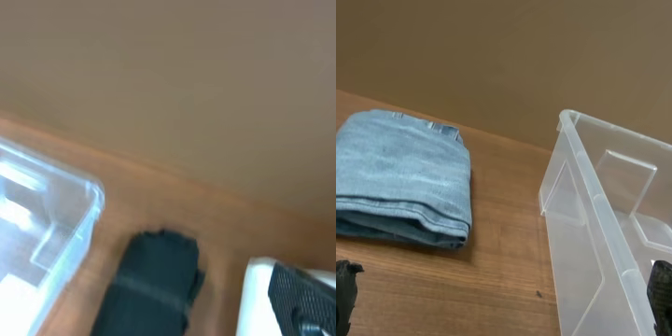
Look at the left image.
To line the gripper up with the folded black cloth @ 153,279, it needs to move 28 mm right.
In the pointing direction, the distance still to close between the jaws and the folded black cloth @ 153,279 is 243 mm.
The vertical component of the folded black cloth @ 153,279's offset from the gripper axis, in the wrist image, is 243 mm down.
